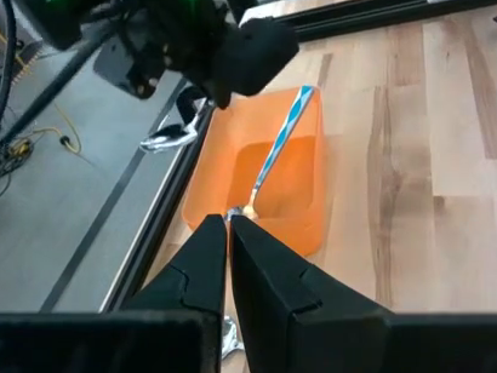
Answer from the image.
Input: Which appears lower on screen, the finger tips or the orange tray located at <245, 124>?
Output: The finger tips are lower in the 2D image.
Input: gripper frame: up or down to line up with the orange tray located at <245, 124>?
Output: Go down.
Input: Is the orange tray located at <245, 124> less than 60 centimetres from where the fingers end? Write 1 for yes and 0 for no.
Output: 1
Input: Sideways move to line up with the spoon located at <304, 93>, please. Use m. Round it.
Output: Best guess: 0.11 metres right.
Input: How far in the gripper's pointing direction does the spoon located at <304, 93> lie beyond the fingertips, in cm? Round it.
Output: 34 centimetres along the approach axis.
